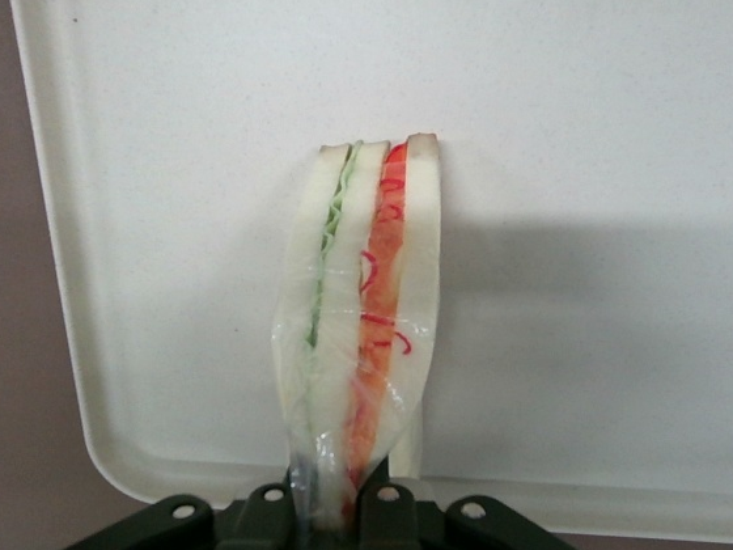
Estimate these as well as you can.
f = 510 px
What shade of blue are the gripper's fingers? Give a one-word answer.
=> Black
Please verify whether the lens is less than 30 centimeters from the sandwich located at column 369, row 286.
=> yes
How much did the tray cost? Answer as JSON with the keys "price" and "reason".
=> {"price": null, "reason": "The photo doesn't show what the tray cost."}
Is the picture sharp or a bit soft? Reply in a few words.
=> A bit soft and grainy
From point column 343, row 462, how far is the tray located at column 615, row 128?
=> 15.9 centimeters
